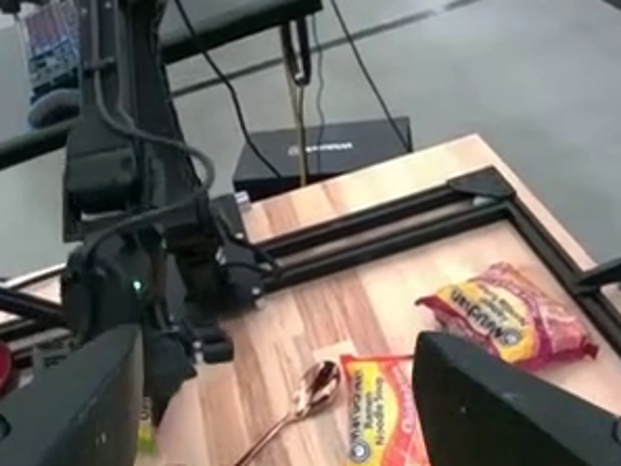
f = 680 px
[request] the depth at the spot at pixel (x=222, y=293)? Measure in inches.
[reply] 31.8 inches
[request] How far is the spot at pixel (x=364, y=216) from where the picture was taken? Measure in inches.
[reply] 34.5 inches
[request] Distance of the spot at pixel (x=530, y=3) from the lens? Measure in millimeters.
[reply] 3212 millimeters
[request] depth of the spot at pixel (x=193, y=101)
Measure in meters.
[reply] 3.051 meters
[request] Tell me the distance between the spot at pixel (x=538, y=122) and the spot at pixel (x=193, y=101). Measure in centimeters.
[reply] 144.6 centimeters
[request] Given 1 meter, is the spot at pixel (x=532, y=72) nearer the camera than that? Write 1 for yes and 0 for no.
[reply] 0
